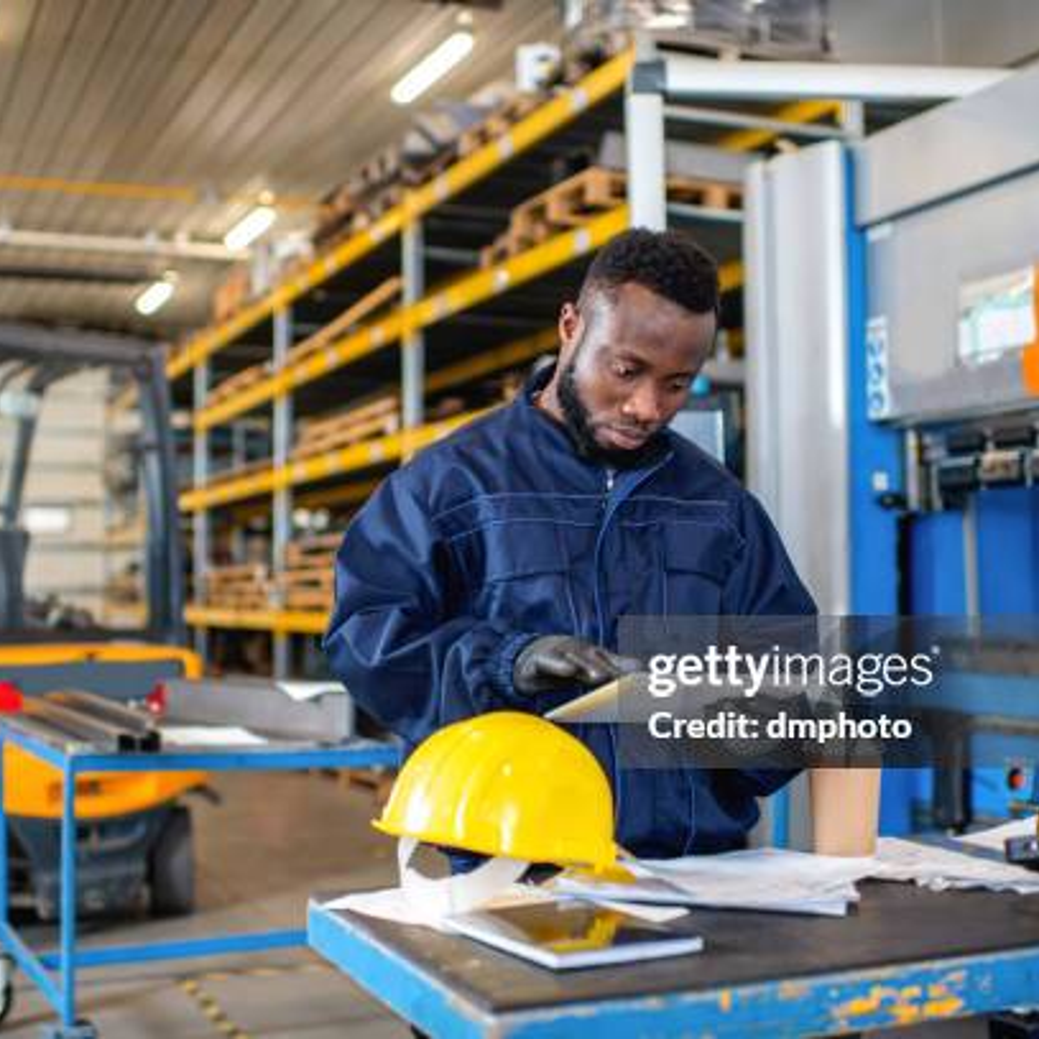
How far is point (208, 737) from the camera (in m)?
4.418
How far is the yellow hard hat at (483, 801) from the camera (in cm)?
153.9
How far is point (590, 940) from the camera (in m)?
1.456
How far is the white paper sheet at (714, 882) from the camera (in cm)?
172.7
